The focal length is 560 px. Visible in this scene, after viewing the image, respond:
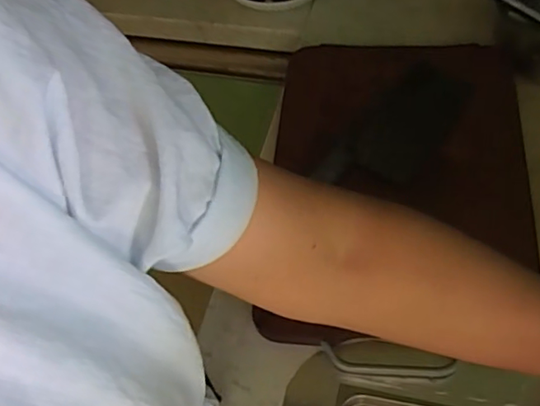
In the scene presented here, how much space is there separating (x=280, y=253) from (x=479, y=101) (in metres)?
0.47

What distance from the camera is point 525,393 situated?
0.48 m

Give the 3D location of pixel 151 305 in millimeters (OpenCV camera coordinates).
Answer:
(-50, 44, 244)

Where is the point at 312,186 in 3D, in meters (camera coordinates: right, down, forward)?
(0.023, -0.008, 0.299)

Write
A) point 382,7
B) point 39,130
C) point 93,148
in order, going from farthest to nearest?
point 382,7, point 93,148, point 39,130

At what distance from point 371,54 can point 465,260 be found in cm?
46.5

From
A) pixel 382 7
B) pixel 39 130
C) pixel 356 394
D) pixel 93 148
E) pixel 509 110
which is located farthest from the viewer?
pixel 382 7

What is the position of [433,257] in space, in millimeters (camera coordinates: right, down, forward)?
(89, 29, 297)

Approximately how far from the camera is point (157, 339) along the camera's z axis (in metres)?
0.26

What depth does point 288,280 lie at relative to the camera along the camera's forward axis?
290mm

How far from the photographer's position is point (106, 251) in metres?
0.22

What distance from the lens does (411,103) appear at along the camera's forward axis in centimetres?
65.5

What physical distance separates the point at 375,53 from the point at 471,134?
16.2 cm

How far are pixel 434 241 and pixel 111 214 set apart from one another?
16.9cm

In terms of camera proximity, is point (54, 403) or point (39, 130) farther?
point (54, 403)

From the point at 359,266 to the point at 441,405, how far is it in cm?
26.5

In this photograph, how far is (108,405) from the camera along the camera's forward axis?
0.23 m

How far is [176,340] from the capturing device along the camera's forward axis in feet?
0.87

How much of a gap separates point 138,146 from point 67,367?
0.286 feet

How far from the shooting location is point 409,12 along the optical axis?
76.9cm

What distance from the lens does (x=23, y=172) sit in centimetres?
19.2

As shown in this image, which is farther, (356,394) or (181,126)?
(356,394)

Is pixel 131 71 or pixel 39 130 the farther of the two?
pixel 131 71
